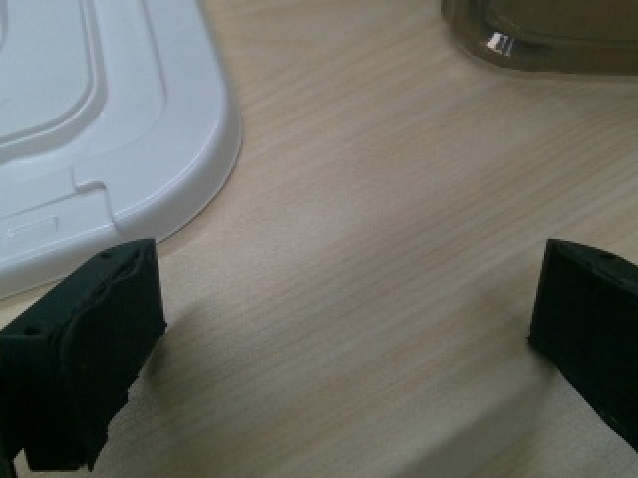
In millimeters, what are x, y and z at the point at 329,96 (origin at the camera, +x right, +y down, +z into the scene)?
(3, -45, 137)

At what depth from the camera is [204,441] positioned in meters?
0.092

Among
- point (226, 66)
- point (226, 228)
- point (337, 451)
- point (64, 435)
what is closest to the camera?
point (64, 435)

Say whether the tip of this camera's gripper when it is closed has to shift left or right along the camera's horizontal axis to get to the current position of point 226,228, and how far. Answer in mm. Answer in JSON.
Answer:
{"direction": "left", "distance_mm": 32}

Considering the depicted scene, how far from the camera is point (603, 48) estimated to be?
0.141 meters

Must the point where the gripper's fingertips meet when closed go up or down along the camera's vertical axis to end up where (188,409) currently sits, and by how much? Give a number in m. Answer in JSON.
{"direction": "down", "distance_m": 0.030}

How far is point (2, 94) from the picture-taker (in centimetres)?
12.2

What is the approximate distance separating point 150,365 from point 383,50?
4.74 inches

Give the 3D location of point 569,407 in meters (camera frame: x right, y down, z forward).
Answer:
(0.055, 0.037, 0.096)

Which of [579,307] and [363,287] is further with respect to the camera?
[363,287]

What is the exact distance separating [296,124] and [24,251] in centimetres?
8.0

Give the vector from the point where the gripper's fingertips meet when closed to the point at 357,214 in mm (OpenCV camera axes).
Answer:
(3, -14, 4)

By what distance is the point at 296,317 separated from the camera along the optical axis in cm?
10.5

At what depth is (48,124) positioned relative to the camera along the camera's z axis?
118 millimetres

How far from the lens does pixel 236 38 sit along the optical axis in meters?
0.149

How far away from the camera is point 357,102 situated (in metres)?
0.136

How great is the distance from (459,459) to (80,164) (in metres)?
0.114

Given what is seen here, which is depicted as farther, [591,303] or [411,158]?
[411,158]

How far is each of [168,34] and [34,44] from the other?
4.2cm

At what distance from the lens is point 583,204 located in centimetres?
11.9

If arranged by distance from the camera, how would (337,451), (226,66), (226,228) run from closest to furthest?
(337,451) < (226,228) < (226,66)

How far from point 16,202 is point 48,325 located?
0.065 m

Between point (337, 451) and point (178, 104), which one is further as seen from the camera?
point (178, 104)

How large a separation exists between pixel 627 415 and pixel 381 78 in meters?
0.111

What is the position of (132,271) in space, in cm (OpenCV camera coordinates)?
(-3.4, 0.6, 7.8)

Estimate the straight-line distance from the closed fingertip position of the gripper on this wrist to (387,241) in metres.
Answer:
0.013

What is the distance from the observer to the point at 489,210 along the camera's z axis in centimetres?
11.8
